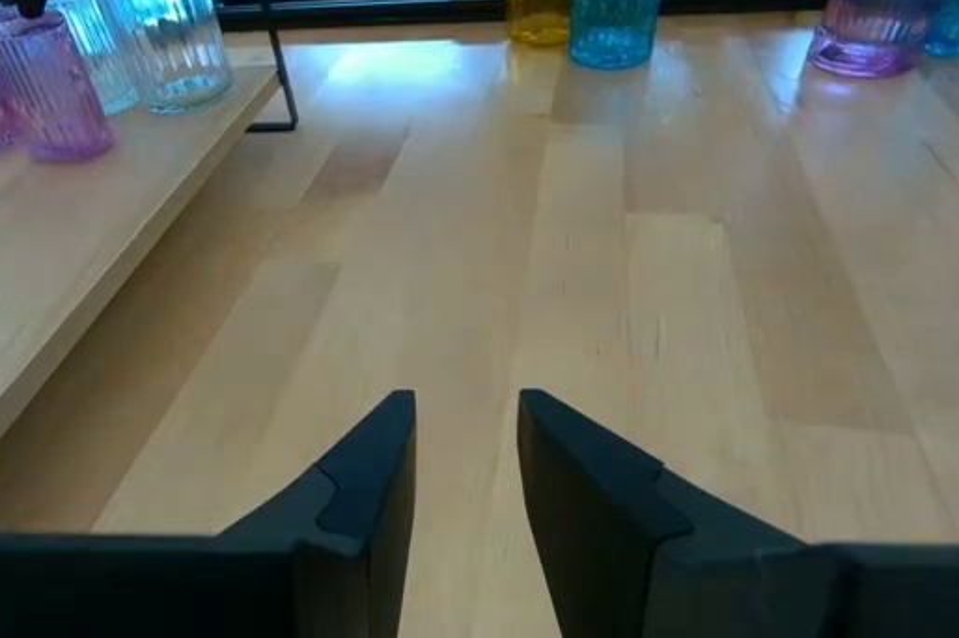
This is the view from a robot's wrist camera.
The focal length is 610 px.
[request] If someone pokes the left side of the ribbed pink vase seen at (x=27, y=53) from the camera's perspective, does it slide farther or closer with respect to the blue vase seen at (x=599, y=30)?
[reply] closer
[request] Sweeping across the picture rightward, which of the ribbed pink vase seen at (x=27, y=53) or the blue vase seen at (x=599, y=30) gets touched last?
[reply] the blue vase
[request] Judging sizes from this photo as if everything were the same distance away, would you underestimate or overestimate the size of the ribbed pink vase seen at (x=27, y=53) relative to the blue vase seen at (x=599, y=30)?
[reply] overestimate
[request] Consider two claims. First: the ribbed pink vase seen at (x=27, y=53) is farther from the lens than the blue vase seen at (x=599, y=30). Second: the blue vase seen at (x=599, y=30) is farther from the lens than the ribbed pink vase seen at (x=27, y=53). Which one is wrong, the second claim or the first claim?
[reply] the first claim
